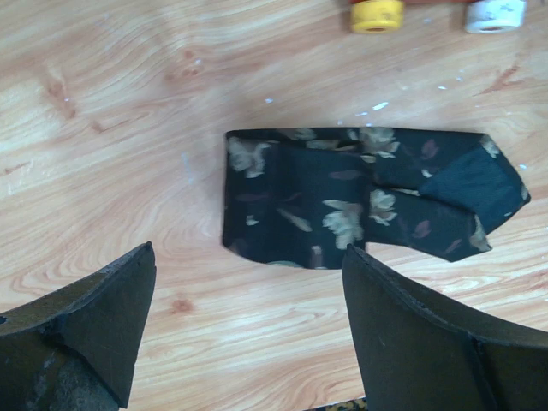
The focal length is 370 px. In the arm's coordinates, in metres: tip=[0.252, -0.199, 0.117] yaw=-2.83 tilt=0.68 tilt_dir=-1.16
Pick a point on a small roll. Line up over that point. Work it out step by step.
Small roll: at (489, 21)
Where the gripper would land: (256, 221)
Error right in the image ≈ 0.121 m
Error up in the image ≈ 0.107 m
Image right, in the arm's axes = (cos(yaw), sin(yaw)) = (cos(-2.83), sin(-2.83)) = (-0.952, -0.307)
Image up, in the arm's axes = (-sin(yaw), cos(yaw)) = (0.307, -0.952)
Move = error right × image right + error up × image up = 0.121 × (-0.952, -0.307) + 0.107 × (0.307, -0.952) = (-0.082, -0.139) m
Target = tip + move = (0.252, -0.199) + (-0.082, -0.139) = (0.170, -0.338) m
Length of the move = √((-0.082)² + (-0.139)²) = 0.161 m
Lined up to begin with (within 0.02 m)? 0.161 ≥ 0.02, so no
